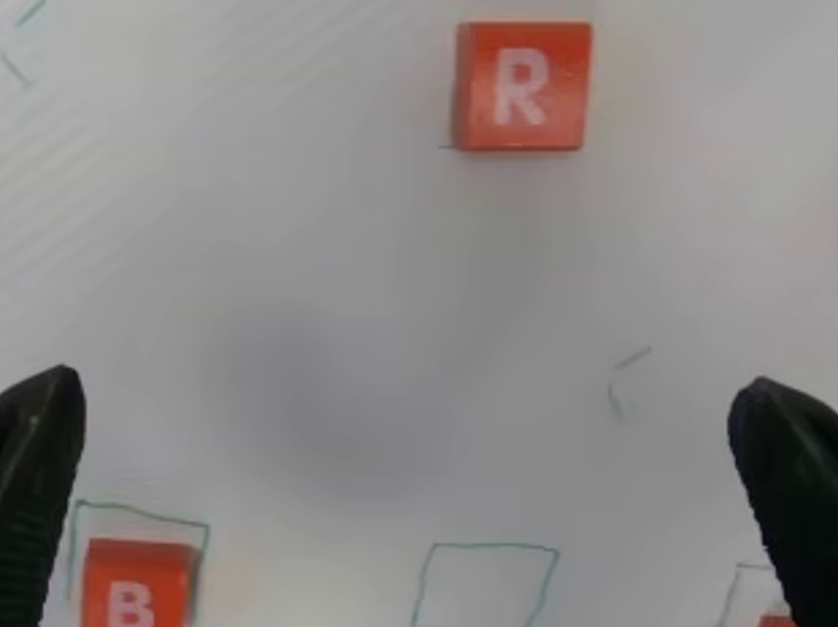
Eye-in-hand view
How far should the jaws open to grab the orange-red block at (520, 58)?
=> around 3.1 cm
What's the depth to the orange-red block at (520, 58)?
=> around 20.4 cm
